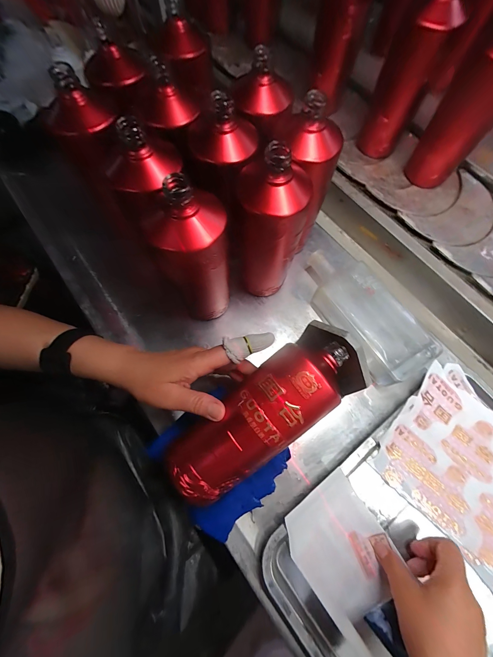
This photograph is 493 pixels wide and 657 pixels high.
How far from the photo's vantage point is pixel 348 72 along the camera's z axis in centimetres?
52.0

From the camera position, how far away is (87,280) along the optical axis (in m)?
0.437

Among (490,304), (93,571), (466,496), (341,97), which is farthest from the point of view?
(341,97)

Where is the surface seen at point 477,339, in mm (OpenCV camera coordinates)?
(373, 19, 422)

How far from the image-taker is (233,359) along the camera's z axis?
0.273 meters

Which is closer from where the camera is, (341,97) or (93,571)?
(93,571)

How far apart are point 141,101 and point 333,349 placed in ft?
1.308

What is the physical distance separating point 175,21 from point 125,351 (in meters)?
0.452

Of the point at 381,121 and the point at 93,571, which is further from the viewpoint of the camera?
the point at 381,121

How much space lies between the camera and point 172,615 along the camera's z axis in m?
0.323

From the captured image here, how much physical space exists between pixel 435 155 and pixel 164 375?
55.4 cm

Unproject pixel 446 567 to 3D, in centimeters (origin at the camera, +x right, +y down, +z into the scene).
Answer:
(20.1, 24.2, 25.8)

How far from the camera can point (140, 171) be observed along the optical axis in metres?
0.284

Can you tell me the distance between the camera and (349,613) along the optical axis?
289 mm

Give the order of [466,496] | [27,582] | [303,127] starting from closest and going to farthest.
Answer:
[27,582] → [303,127] → [466,496]

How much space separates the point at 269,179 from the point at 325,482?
1.136ft

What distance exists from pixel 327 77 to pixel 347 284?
0.443 meters

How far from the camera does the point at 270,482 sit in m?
0.303

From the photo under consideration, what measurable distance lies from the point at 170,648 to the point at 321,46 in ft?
5.620

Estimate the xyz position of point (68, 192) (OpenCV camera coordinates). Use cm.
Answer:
(-32.7, -24.7, 48.3)

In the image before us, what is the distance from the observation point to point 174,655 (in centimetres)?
85.8

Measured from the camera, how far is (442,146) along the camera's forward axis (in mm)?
433
